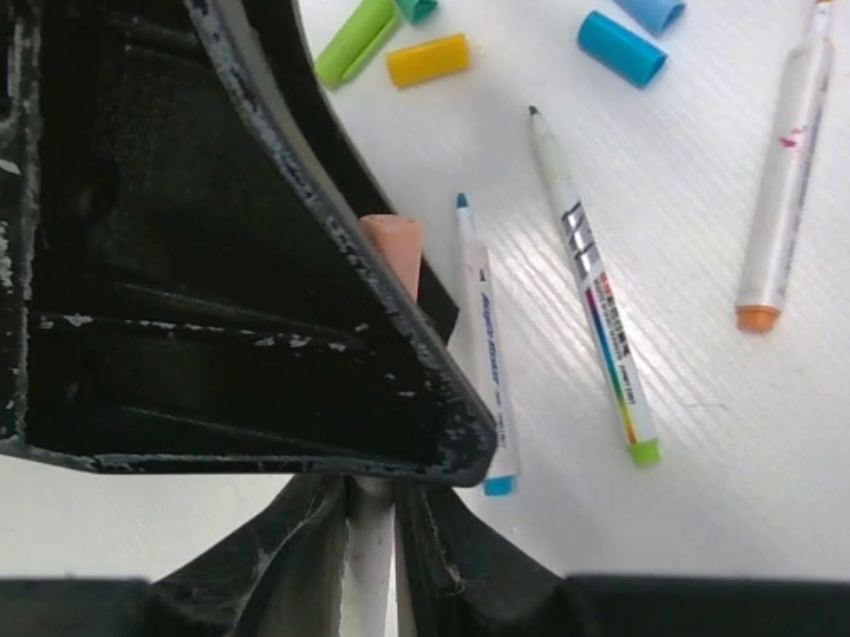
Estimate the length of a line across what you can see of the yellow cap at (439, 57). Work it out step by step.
Physical size: about 3.1 cm
Opposite edges: (389, 72), (468, 50)
Size in the image = sqrt((468 - 389)^2 + (72 - 50)^2) = 82 px
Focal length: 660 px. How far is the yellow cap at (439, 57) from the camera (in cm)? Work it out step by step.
Distance from the camera = focal length * physical size / size in the image = 660 * 3.1 / 82 = 25.0 cm
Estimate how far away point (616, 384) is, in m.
0.22
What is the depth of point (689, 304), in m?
0.22
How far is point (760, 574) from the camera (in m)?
0.21
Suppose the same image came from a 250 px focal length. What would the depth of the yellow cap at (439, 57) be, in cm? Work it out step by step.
Distance from the camera = focal length * physical size / size in the image = 250 * 3.1 / 82 = 9.5 cm
